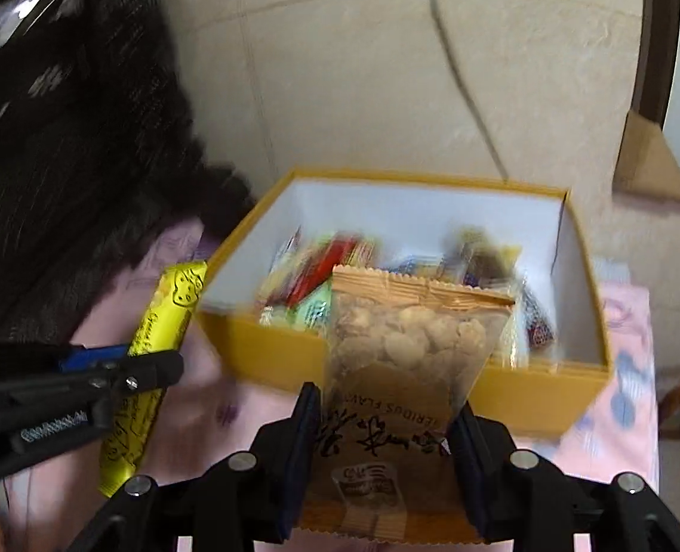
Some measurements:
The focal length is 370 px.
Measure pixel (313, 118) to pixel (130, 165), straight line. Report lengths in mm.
314 mm
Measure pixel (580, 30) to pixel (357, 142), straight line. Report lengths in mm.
316 mm
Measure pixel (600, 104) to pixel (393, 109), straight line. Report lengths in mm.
251 mm
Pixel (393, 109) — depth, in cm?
41.9 cm
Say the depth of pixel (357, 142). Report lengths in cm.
46.9 cm
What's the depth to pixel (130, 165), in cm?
51.7 cm
